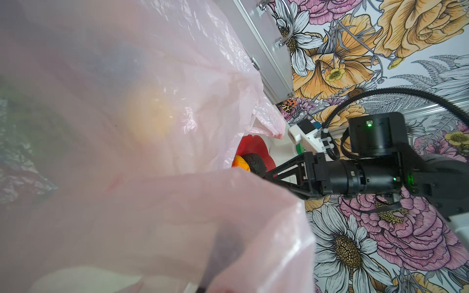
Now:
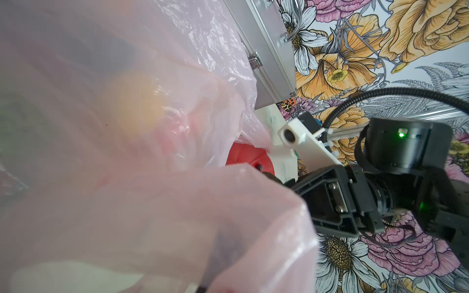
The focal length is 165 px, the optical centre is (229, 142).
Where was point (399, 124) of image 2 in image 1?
moved
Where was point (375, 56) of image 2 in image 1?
[370, 54]
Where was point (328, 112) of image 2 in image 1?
[329, 111]
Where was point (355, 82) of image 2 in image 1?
[352, 80]
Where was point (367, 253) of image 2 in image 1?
[376, 250]
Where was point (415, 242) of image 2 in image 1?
[424, 236]
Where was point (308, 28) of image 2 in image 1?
[302, 31]
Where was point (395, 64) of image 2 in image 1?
[391, 60]
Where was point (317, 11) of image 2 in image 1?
[310, 14]
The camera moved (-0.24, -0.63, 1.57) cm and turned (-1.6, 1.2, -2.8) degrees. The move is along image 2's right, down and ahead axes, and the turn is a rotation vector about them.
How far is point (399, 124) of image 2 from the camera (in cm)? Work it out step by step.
Match in image 1: it moved, so can't triangulate
Estimated depth ~ 17.9 cm
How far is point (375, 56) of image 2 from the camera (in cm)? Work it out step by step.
Match in image 1: (370, 54)
Lens distortion: small, but non-square pixels can throw off triangulation
Estimated depth ~ 55.6 cm
